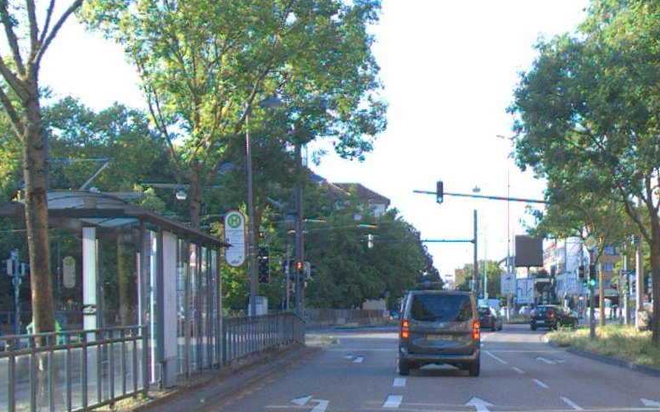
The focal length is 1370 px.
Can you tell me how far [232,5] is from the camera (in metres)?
27.4

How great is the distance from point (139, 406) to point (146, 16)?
11.4 metres

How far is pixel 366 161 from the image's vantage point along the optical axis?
42.3m

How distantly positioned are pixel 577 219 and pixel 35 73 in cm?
3918

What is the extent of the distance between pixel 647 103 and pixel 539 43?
14.8 metres

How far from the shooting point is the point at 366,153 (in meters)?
42.9

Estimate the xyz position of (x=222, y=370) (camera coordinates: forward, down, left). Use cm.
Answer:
(2691, 304, 206)

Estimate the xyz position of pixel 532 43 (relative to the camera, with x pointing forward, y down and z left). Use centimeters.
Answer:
(4231, -481, -624)

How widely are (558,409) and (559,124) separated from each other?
20.2 m

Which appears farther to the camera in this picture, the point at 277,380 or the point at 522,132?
the point at 522,132

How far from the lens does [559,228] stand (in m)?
55.9

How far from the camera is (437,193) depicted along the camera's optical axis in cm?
5300

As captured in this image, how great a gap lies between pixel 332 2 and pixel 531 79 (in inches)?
513

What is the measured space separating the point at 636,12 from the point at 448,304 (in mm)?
7395

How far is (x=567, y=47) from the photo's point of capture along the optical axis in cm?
4072

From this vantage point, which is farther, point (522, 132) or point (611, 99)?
point (522, 132)

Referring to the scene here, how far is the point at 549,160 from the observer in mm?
38700

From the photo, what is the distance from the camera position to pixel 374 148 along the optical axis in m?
43.7

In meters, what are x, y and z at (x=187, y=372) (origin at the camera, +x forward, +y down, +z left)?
(23.45, 2.67, 2.39)

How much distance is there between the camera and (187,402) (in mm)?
20500
